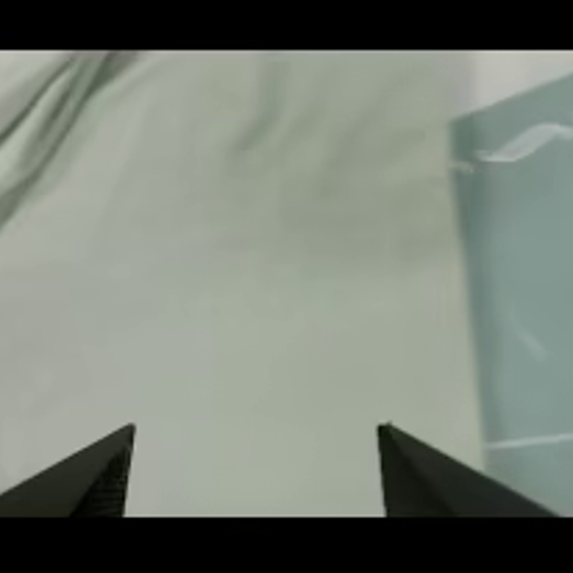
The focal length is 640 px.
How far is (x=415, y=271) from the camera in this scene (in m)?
0.279

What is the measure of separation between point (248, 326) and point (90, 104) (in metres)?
0.172

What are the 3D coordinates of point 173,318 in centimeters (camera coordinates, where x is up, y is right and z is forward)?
(-1.8, -6.5, 36.5)

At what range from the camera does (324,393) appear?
310 millimetres

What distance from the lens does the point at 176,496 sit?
0.376 meters

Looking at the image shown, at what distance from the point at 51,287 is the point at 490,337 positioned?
11.56 inches

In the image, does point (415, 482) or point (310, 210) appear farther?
point (310, 210)

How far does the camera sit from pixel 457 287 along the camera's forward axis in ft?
0.883

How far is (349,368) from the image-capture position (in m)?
0.301

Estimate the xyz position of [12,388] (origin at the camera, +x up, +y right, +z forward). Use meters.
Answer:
(-0.076, -0.205, 0.465)

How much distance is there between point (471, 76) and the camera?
0.849 ft

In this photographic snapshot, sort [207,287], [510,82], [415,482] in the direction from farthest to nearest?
[207,287]
[510,82]
[415,482]

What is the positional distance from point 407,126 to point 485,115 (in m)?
0.032

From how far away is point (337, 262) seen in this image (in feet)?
0.986

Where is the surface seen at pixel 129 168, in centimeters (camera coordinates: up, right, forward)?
(7.0, -9.2, 37.4)

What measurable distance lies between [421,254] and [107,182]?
0.674ft

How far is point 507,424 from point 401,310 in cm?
6.4

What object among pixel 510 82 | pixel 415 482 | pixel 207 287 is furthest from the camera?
pixel 207 287

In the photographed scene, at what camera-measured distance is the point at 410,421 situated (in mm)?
286

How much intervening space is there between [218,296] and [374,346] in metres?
0.095

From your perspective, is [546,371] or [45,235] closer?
[546,371]

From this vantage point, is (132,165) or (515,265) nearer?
(515,265)

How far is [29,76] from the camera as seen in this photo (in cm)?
41.4
